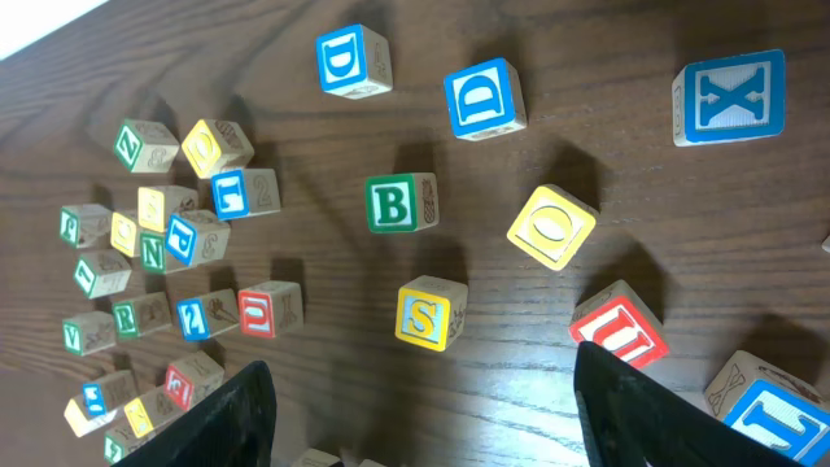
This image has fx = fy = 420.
**From the viewpoint of someone looking back toward the camera, is the red-faced block at (615, 322) on their right or left?**
left

**For the shortest reach from an image edge to the yellow block at (554, 225), should the arm enter from the left or right edge?**
right

